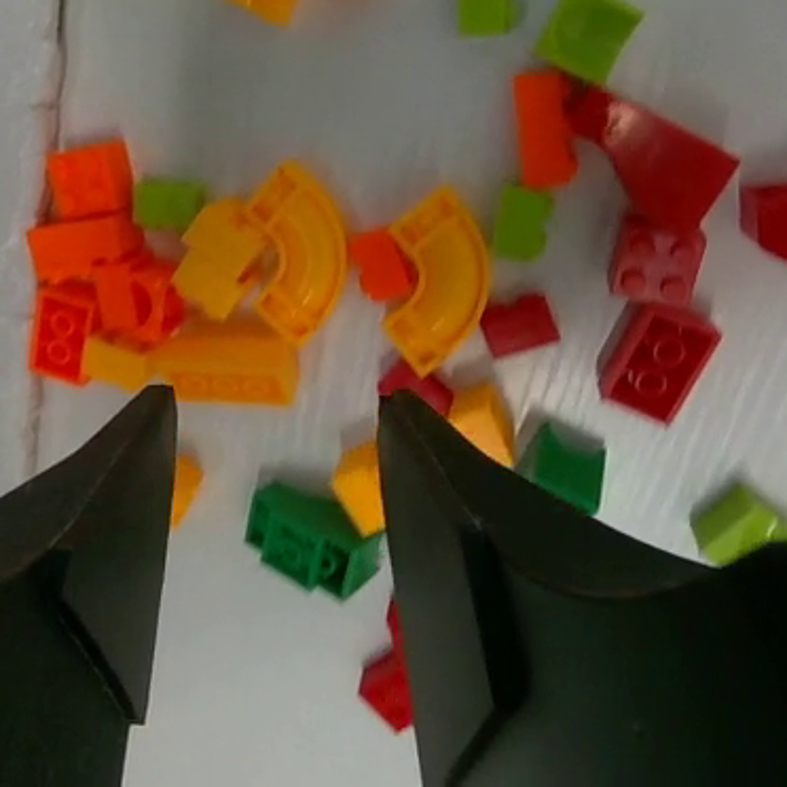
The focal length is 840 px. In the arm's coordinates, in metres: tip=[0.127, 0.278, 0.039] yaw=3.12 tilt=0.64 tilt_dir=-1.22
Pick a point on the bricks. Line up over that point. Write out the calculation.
Bricks: pixel (297, 269)
Spot straight below the gripper: (337, 317)
Offset right in the image ≈ -0.009 m
Offset up in the image ≈ 0.013 m
Image right, in the arm's axes = (cos(yaw), sin(yaw)) = (cos(3.12), sin(3.12)) = (-1.000, 0.022)
Image up, in the arm's axes = (-sin(yaw), cos(yaw)) = (-0.022, -1.000)
Move = offset right · image right + offset up · image up = -0.009 · (-1.000, 0.022) + 0.013 · (-0.022, -1.000) = (0.009, -0.013) m
Goal = tip + move = (0.127, 0.278) + (0.009, -0.013) = (0.136, 0.265) m
Length of the move = √(0.009² + (-0.013)²) = 0.016 m
Lined up before moving (within 0.02 m)? 0.016 < 0.02, so yes
